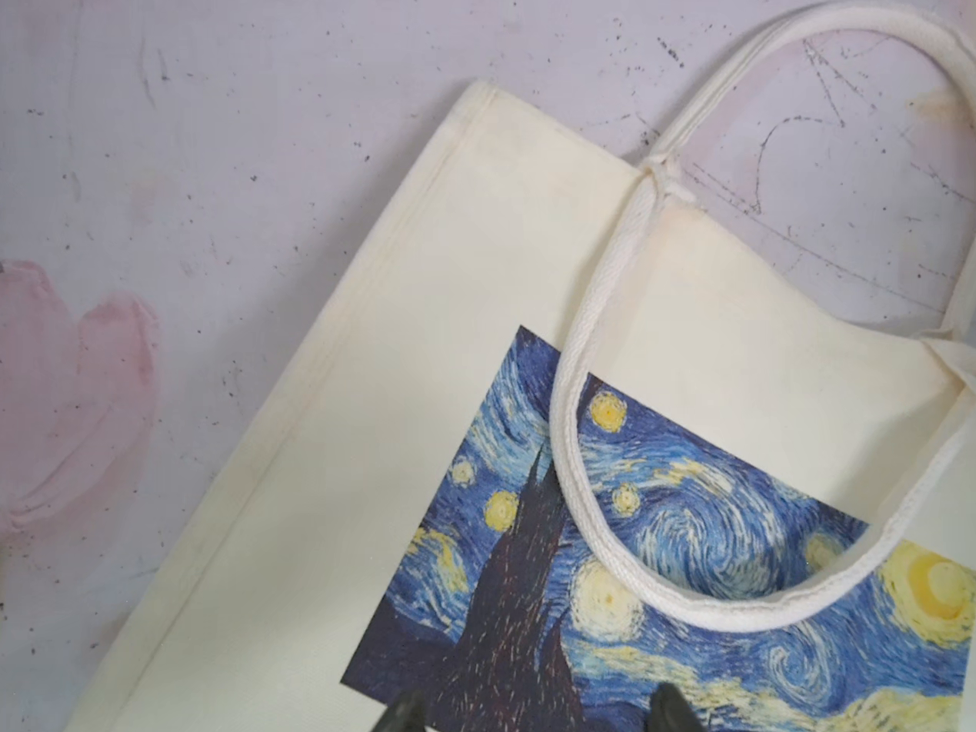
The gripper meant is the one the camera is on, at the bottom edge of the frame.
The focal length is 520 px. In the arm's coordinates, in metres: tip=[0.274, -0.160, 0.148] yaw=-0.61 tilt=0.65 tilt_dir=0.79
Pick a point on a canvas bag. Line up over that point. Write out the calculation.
Canvas bag: pixel (514, 233)
Going straight down, the gripper lands at: (502, 612)
Offset right in the image ≈ 0.005 m
Offset up in the image ≈ 0.155 m
Image right, in the arm's axes = (cos(yaw), sin(yaw)) = (cos(-0.61), sin(-0.61)) = (0.820, -0.573)
Image up, in the arm's axes = (-sin(yaw), cos(yaw)) = (0.573, 0.820)
Move = offset right × image right + offset up × image up = 0.005 × (0.820, -0.573) + 0.155 × (0.573, 0.820) = (0.093, 0.124) m
Target = tip + move = (0.274, -0.160) + (0.093, 0.124) = (0.367, -0.036) m
Length of the move = √(0.093² + 0.124²) = 0.155 m
Lined up to begin with (within 0.02 m)? 0.155 ≥ 0.02, so no
